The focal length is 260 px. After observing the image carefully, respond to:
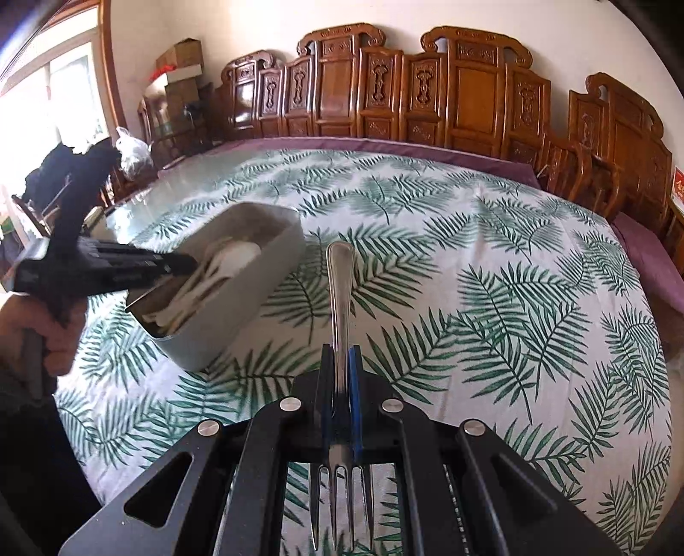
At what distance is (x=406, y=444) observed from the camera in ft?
0.20

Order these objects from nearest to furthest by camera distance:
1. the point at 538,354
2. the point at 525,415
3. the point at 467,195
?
the point at 525,415
the point at 538,354
the point at 467,195

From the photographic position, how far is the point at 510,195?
413 millimetres

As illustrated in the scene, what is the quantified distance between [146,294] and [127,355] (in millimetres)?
78

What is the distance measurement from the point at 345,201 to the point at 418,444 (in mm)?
394

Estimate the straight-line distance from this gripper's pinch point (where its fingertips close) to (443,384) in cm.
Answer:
10.7

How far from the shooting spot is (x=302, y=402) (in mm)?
79

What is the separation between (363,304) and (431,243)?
0.436 ft

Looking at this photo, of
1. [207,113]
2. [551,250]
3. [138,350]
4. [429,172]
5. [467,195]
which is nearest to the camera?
[138,350]

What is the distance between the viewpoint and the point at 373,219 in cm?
36.3

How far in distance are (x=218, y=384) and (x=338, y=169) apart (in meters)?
0.48

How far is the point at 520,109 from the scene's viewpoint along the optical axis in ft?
2.38

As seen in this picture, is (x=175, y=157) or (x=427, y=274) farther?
(x=175, y=157)

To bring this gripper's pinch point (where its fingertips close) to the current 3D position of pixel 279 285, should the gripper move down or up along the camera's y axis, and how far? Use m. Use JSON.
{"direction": "up", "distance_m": 0.041}

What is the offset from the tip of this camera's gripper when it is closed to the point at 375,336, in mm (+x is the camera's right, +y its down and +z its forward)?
(30, 5, 98)

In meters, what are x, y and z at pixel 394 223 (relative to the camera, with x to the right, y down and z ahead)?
(0.075, -0.091, 0.353)

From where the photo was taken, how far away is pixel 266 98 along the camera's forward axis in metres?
1.27

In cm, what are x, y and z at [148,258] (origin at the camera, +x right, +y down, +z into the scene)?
(-16.9, -2.7, 18.6)

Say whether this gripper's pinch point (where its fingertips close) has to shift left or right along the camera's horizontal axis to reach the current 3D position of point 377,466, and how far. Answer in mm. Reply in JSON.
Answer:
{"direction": "right", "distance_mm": 24}

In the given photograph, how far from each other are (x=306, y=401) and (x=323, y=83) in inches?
59.57

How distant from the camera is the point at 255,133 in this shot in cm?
143.8

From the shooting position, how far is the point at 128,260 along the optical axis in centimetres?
14.6

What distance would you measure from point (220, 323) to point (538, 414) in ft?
0.93

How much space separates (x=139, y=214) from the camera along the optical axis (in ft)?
1.73

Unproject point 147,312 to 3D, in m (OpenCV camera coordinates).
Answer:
(-0.220, 0.027, 0.240)

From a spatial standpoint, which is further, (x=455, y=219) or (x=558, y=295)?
(x=455, y=219)

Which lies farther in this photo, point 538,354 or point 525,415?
point 538,354
